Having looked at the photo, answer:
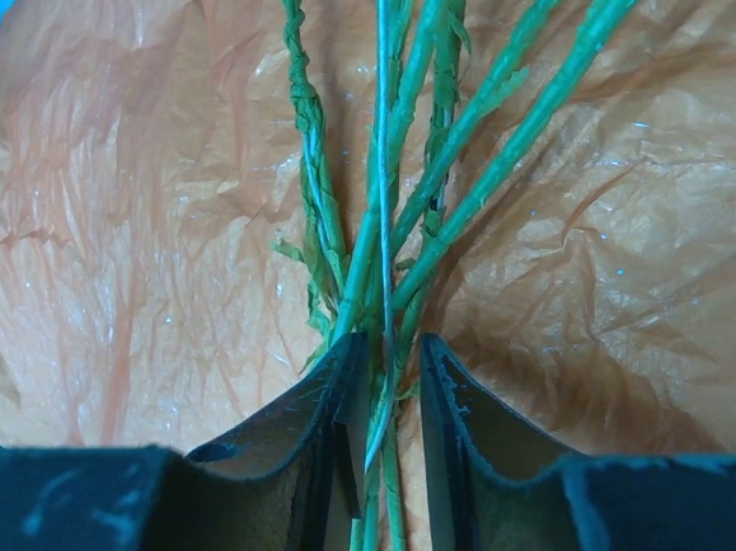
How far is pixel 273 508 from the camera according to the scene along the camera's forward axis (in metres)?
0.05

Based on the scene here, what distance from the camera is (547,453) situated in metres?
0.07

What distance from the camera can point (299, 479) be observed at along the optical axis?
6.3cm

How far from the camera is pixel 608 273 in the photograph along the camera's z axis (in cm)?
11.7

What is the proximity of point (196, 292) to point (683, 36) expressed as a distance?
18.5cm

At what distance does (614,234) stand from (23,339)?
1.058 ft

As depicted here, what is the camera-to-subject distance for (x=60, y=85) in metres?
0.27

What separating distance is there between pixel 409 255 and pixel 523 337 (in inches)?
1.44

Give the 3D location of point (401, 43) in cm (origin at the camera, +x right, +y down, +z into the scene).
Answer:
(0.9, -6.1, 14.3)

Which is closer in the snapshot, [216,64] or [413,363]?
[413,363]

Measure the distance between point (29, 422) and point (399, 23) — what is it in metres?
0.32

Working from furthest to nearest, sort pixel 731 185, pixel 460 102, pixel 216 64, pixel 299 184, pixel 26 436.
pixel 26 436
pixel 216 64
pixel 299 184
pixel 460 102
pixel 731 185

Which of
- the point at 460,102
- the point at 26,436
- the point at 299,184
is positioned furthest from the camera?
the point at 26,436

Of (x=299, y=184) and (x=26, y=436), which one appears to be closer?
(x=299, y=184)

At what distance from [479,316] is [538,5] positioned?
7.6cm

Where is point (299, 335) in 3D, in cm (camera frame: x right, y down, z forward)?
(-2.3, 2.1, 19.1)

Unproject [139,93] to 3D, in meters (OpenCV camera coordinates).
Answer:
(-0.095, -0.076, 0.234)

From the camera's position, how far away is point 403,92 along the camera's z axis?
13.9cm

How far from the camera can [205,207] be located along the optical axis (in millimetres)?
213

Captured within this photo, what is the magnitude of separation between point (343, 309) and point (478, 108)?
0.06 meters

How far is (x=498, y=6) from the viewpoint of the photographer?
5.15 inches

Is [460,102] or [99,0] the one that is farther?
[99,0]

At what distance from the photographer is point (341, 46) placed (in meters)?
0.16
